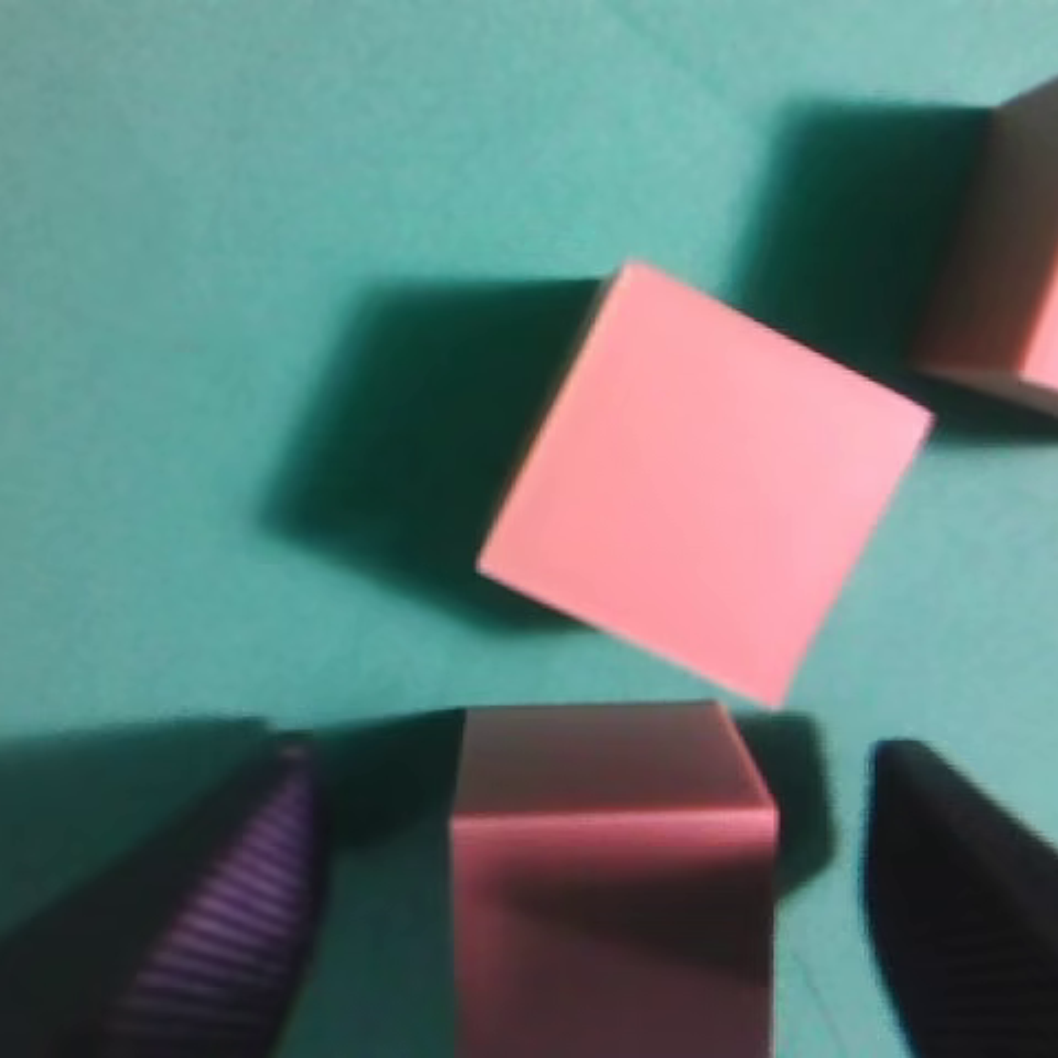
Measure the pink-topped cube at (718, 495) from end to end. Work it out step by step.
Real size ≈ 3.0 cm
Endpoints: (550, 411), (853, 563)
Apparent size = √((853 - 550)² + (563 - 411)²) = 339 px
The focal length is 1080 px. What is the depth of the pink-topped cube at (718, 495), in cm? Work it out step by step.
Distance = focal length · real size / apparent size = 1080 · 3.0 / 339 = 9.6 cm
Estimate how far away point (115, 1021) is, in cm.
6.9
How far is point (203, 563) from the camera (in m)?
0.123
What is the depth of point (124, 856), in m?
0.088
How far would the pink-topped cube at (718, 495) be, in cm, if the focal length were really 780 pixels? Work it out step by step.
Distance = focal length · real size / apparent size = 780 · 3.0 / 339 = 6.9 cm
